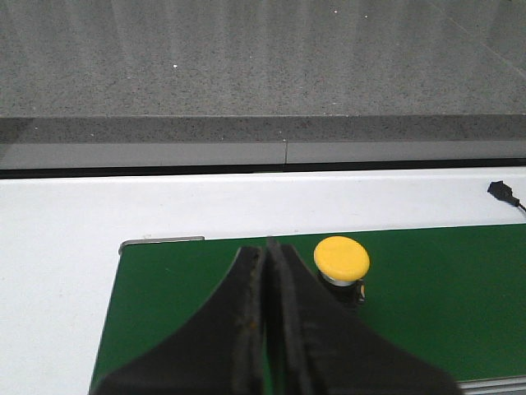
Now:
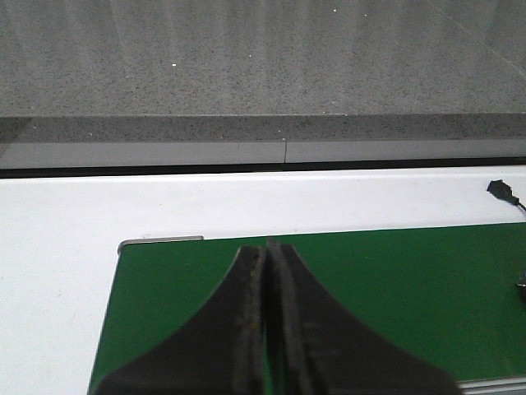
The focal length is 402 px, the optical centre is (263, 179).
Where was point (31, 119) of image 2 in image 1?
[33, 120]
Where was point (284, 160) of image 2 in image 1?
[285, 160]
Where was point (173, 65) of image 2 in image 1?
[175, 66]
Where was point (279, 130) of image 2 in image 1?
[279, 131]
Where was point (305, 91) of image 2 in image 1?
[306, 92]
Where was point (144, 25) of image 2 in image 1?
[145, 26]
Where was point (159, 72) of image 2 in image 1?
[161, 73]
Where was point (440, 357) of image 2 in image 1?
[441, 357]
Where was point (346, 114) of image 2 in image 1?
[347, 115]
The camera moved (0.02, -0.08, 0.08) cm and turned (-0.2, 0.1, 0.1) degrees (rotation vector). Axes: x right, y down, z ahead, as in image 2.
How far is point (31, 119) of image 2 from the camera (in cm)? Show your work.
Same point in image 1: (33, 120)
Lens distortion: small
With the camera's turn undone = (33, 120) rotated by (0.2, -0.1, -0.1) degrees = (32, 119)
Shift in x = 32 - 31 = 1 px, too small to triangulate
Depth ~ 50.4 cm
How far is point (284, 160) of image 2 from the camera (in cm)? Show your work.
Same point in image 1: (285, 160)
Lens distortion: small
With the camera's turn undone = (285, 160) rotated by (0.2, -0.1, -0.1) degrees = (284, 159)
Shift in y = 159 - 160 = -1 px, too small to triangulate
Depth ~ 58.6 cm
